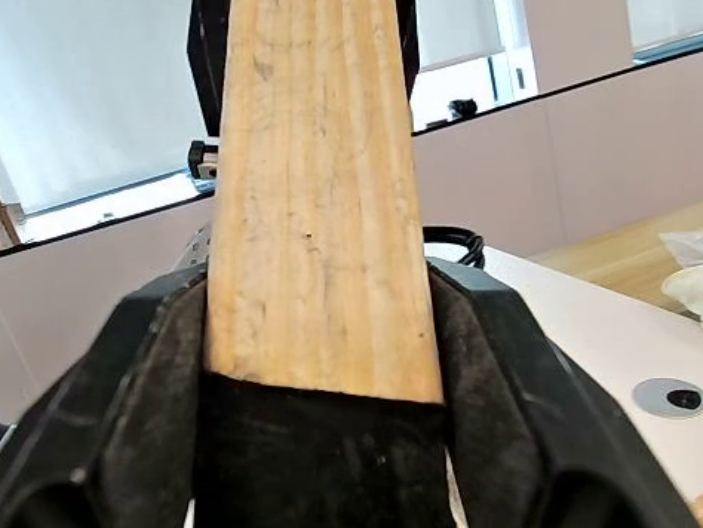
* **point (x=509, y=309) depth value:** 7 centimeters
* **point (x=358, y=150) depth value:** 9 centimeters
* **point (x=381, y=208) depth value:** 8 centimeters
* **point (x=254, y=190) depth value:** 8 centimeters
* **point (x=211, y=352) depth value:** 7 centimeters
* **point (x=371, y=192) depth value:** 8 centimeters
